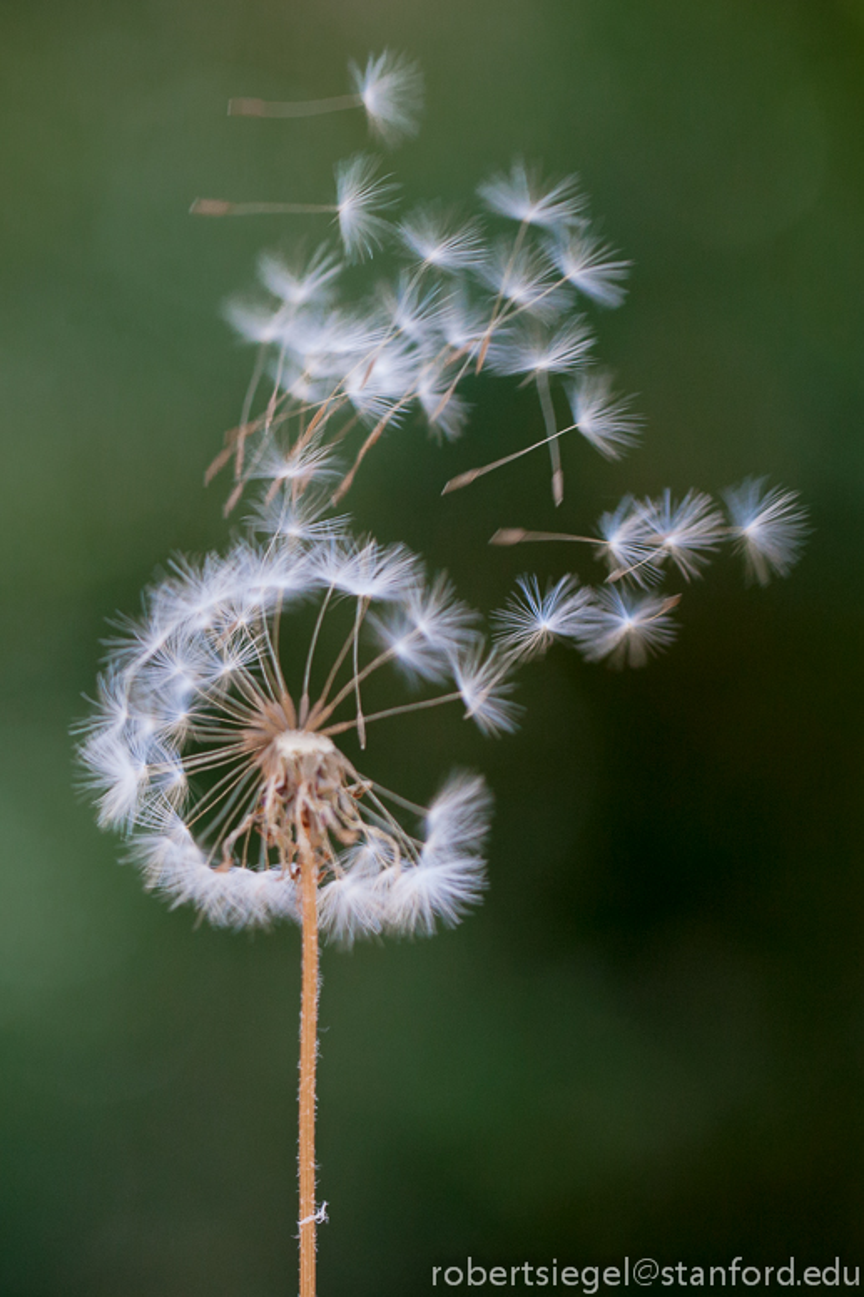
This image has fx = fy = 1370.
Input: Ignore everything else; how wide is the floating dandelion seed at column 345, row 208? (in centimetres)
Output: 0.7 centimeters.
Input: Sanity check: how long is the floating dandelion seed at column 345, row 208 really? (in centimetres)
Output: 1.5 centimeters.
Input: How far off is the floating dandelion seed at column 345, row 208 from whoever took this picture? (in centimetres)
Output: 9.7 centimeters.
